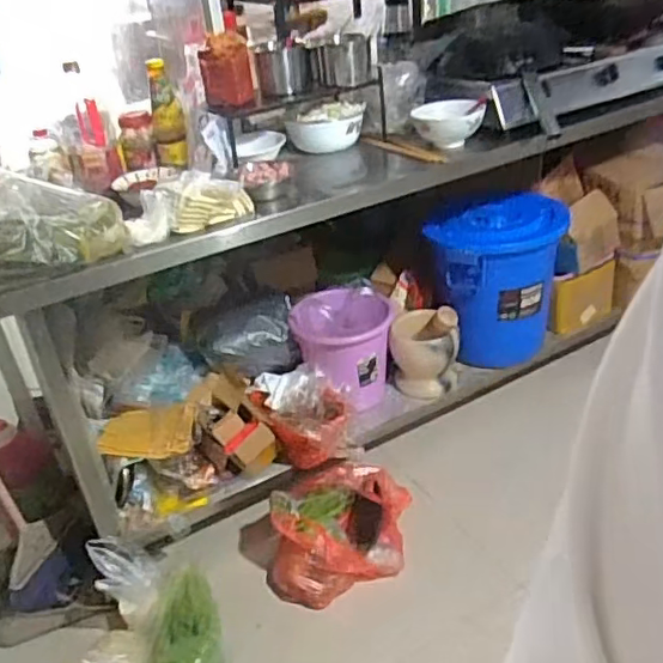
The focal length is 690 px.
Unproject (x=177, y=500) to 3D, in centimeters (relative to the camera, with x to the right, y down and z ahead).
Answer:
(-35.1, 38.7, 156.6)

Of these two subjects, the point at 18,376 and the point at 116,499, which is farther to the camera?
the point at 18,376

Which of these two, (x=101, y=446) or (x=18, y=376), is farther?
(x=18, y=376)

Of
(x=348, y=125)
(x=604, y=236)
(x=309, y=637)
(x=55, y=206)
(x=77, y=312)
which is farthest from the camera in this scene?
(x=604, y=236)

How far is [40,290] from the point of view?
115.7cm

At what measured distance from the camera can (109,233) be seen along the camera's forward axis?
1198 mm

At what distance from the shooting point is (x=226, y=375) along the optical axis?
169.1 centimetres

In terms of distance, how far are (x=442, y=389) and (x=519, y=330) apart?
0.858 feet

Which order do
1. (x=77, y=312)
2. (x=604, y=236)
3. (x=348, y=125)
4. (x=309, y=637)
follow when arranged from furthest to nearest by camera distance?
(x=604, y=236) > (x=77, y=312) > (x=348, y=125) > (x=309, y=637)

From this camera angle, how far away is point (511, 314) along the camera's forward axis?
1.800m

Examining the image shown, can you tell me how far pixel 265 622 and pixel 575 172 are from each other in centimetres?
144.2

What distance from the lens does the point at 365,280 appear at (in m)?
2.078

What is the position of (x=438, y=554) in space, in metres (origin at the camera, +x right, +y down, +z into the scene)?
(0.228, 0.475, 1.460)

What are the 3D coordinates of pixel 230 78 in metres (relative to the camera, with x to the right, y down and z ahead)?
(-0.221, -0.552, 1.496)

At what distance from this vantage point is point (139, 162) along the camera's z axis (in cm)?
149.2

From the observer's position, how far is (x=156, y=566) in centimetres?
150.1

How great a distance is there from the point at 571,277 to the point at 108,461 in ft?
4.344

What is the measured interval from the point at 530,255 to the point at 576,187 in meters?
0.412

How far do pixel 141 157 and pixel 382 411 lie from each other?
2.793ft

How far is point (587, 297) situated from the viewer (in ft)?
6.482

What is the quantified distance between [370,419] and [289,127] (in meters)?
0.749

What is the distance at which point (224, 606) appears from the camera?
4.822ft

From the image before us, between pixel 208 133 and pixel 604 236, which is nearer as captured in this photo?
pixel 208 133
